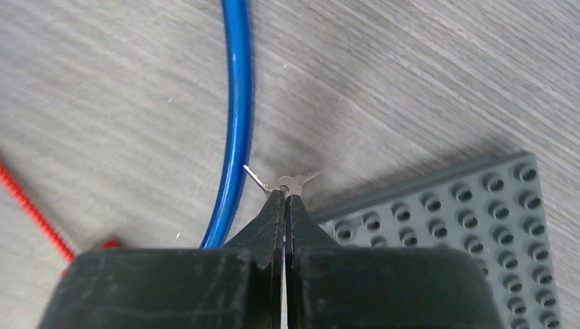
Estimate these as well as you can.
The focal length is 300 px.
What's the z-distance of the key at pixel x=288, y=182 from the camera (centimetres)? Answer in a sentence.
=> The depth is 17.2 cm.
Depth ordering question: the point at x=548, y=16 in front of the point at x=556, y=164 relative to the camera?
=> yes
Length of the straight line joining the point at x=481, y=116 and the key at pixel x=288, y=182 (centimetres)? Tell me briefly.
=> Just about 11.3 cm.
